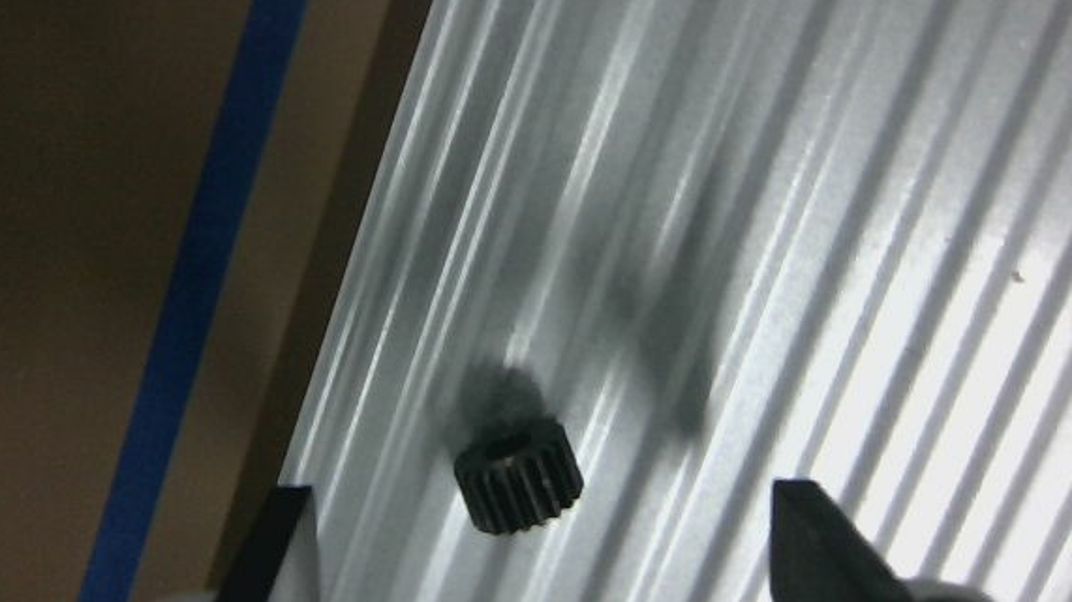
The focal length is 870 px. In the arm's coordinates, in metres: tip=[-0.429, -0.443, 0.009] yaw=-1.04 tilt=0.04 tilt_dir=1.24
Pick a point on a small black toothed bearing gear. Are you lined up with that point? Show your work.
Small black toothed bearing gear: pixel (519, 477)
Going straight down, the gripper lands at: (539, 514)
Error right in the picture: about -0.004 m
Error up in the picture: about 0.011 m
Picture right, in the arm's axes = (cos(yaw), sin(yaw)) = (cos(-1.04), sin(-1.04)) = (0.506, -0.862)
Picture up, in the arm's axes = (-sin(yaw), cos(yaw)) = (0.862, 0.506)
Move = error right * picture right + error up * picture up = -0.004 * (0.506, -0.862) + 0.011 * (0.862, 0.506) = (0.007, 0.009) m
Goal = tip + move = (-0.429, -0.443) + (0.007, 0.009) = (-0.422, -0.434) m
Distance to move = sqrt(0.007^2 + 0.009^2) = 0.011 m
Lined up (within 0.02 m)? 0.011 < 0.02, so yes
